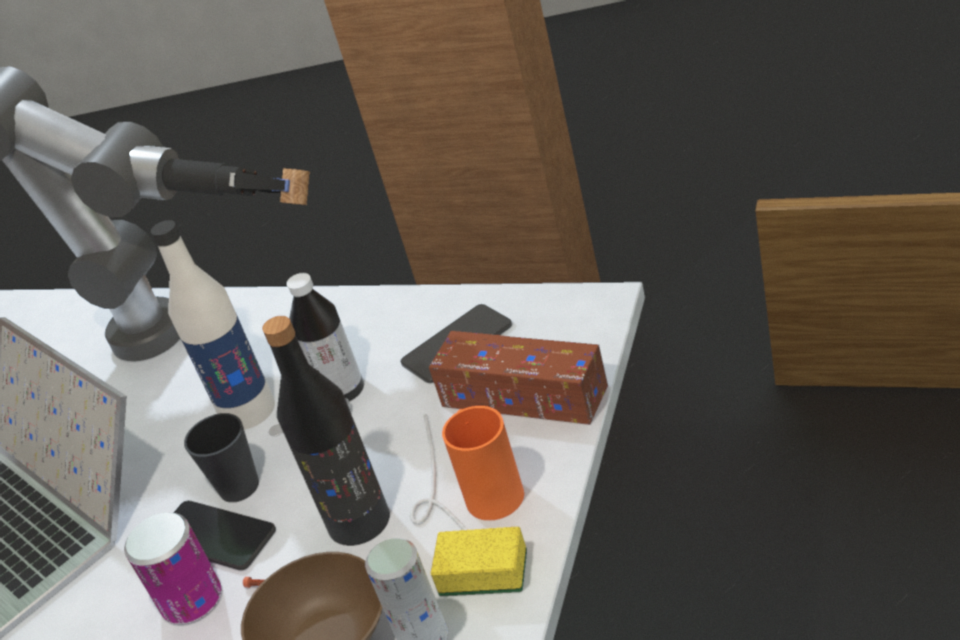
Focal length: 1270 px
Depth of the bottle near (325, 443) from the viewer in m? Reply in plain English.
1.36 metres or so.
What depth would a depth sensor at the camera report for the spot at (919, 185) in m? Reply in plain English.
Estimated at 3.22 metres.
Need depth of the can near (173, 568) from the camera. Report lengths in m. Reply in plain English.
The can near (173, 568) sits about 1.37 metres away.
The spot at (437, 445) is it farther from camera than the spot at (677, 119)? Answer yes or no.
no
how far is it the spot at (451, 566) to the bottle near (325, 443)
Report lengths in m. Reply in plain English.
About 0.19 metres, straight-line.
From this vantage point, how far off is the spot at (57, 122) in m? Reply in plain English.
It's 1.64 metres away.
In three-dimensional space, how far apart are the spot at (57, 122) and the can near (173, 568) in m? Reply in plain English.
roughly 0.63 metres
